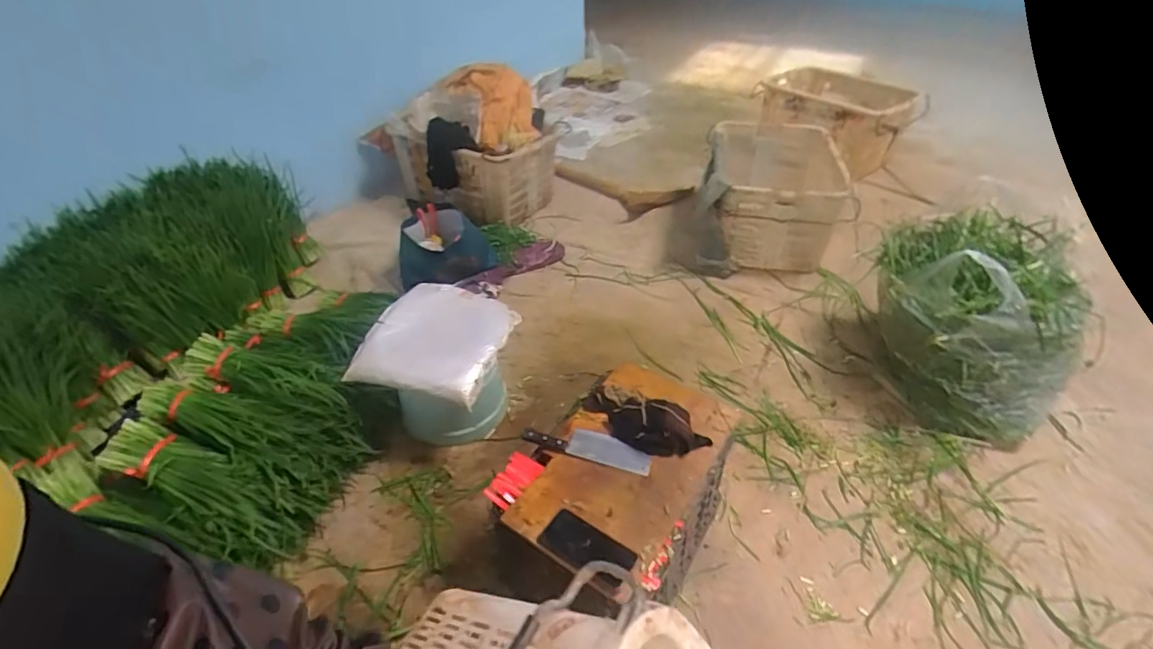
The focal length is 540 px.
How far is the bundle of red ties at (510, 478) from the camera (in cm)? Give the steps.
Opposite edges: (532, 458), (491, 502)
Physical span ~ 11.9 cm
Span in the image = sqrt((532 - 491)**2 + (502 - 458)**2) = 60 px
Depth = focal length * physical span / span in the image = 540 * 11.9 / 60 = 107.1 cm
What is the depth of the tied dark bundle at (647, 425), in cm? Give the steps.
Opposite edges: (585, 410), (711, 439)
Physical span ~ 26.7 cm
Span in the image = sqrt((711 - 585)**2 + (439 - 410)**2) = 129 px
Depth = focal length * physical span / span in the image = 540 * 26.7 / 129 = 111.8 cm
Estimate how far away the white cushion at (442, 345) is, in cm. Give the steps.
Opposite edges: (342, 379), (520, 317)
Physical span ~ 46.3 cm
Span in the image = sqrt((520 - 342)**2 + (379 - 317)**2) = 188 px
Depth = focal length * physical span / span in the image = 540 * 46.3 / 188 = 133.0 cm
